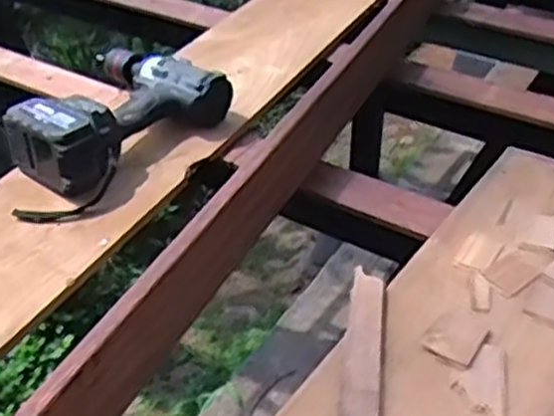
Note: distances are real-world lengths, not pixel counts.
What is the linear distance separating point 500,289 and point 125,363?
1.188 ft

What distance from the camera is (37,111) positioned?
85.1 cm

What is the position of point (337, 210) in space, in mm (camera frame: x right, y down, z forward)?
(69, 3, 870)

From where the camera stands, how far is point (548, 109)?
100.4 centimetres

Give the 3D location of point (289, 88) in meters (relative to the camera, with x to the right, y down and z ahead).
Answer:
(0.018, -0.169, 1.081)

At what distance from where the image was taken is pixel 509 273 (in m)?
0.74

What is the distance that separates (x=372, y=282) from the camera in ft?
2.39

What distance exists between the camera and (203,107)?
953mm

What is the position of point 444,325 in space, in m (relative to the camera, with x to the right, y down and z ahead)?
(0.149, 0.105, 0.689)

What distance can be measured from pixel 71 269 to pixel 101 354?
20.5 centimetres

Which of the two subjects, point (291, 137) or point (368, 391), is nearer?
point (368, 391)

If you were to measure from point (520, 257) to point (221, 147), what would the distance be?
376 mm

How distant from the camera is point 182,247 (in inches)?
25.55

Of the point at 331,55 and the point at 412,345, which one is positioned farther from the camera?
the point at 331,55

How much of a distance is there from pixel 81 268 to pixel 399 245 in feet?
1.14

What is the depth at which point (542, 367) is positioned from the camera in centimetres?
66.1

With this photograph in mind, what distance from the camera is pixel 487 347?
668 millimetres

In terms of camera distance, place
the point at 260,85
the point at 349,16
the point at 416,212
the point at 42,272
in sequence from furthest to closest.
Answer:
1. the point at 349,16
2. the point at 260,85
3. the point at 416,212
4. the point at 42,272

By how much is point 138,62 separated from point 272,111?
0.20 m

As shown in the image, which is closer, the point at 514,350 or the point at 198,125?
the point at 514,350

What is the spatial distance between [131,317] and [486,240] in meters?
0.38

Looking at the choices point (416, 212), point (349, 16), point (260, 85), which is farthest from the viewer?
point (349, 16)

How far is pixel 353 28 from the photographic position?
1220 millimetres
